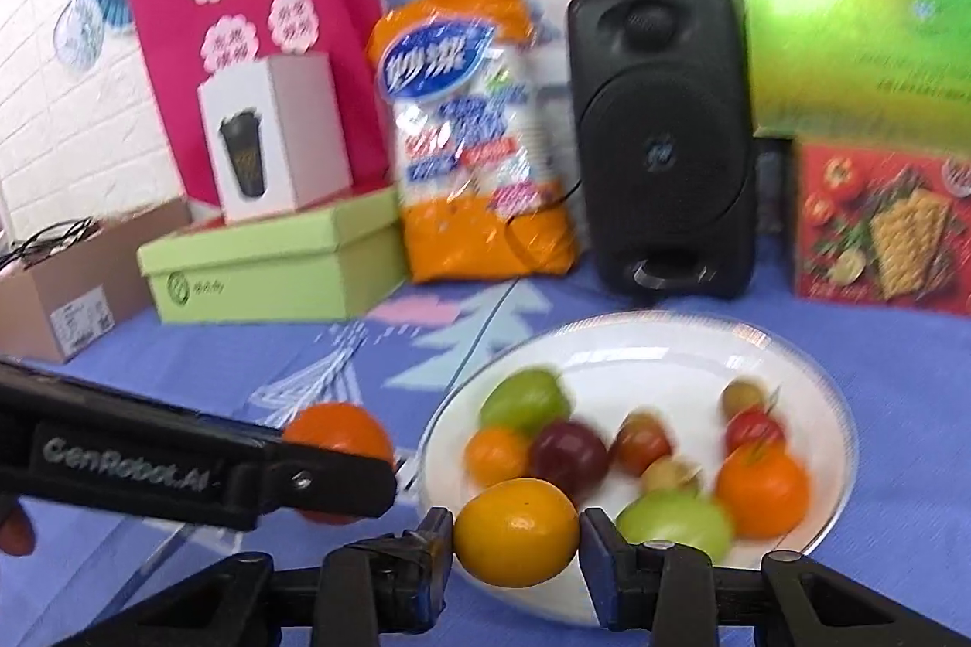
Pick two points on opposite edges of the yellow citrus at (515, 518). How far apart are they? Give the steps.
True span ≈ 2.6 cm
Opposite edges: (514, 479), (519, 588)
Span in the image = √((519 − 514)² + (588 − 479)²) = 109 px
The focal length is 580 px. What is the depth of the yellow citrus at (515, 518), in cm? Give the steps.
Distance from the camera = focal length × true span / span in the image = 580 × 2.6 / 109 = 13.8 cm
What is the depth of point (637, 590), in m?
0.091
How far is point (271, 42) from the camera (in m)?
0.480
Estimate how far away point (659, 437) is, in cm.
24.8
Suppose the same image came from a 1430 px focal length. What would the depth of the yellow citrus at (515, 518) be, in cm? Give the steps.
Distance from the camera = focal length × true span / span in the image = 1430 × 2.6 / 109 = 34.1 cm
